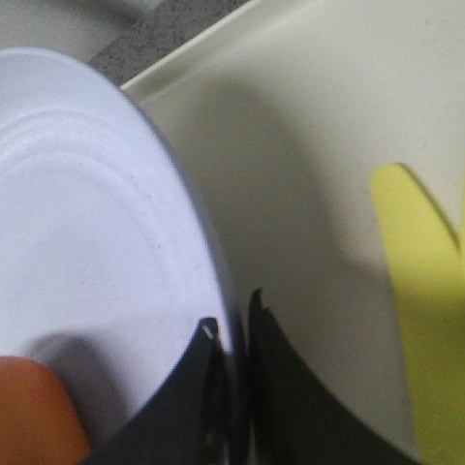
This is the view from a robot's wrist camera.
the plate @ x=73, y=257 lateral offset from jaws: left by 0.059 meters
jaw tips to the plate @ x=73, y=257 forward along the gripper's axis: 0.056 meters
